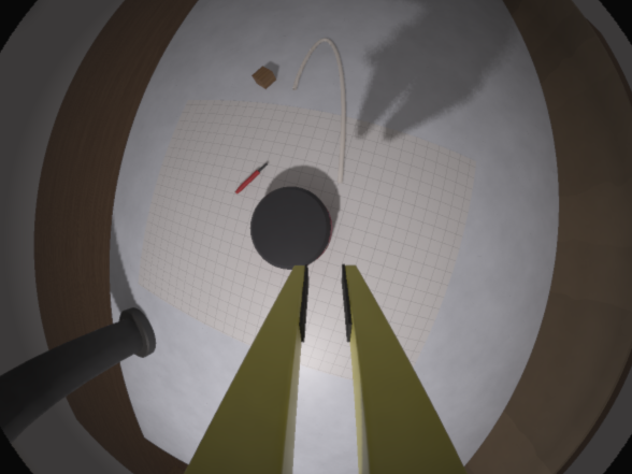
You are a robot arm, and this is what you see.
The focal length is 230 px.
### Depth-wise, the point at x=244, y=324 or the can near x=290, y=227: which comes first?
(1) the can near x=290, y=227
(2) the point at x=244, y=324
1

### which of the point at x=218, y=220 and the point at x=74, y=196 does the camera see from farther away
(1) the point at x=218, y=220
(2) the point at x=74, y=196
2

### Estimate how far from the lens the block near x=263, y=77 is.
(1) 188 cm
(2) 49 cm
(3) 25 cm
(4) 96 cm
3

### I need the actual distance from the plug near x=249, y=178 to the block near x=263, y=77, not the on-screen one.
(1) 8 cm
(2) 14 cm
2

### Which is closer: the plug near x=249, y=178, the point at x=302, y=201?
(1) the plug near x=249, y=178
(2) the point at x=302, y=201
2

